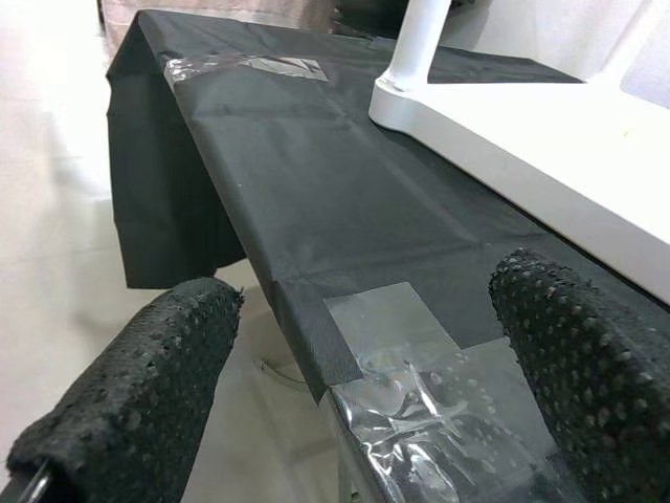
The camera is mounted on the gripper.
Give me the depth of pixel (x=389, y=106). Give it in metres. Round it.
0.39 metres.
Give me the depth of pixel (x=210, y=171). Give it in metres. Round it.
0.31 metres.
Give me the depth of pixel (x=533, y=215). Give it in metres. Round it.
0.34 metres.
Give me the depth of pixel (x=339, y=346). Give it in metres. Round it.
0.19 metres.
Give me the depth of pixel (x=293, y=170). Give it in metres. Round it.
0.30 metres.
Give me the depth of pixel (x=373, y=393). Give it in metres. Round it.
0.17 metres.
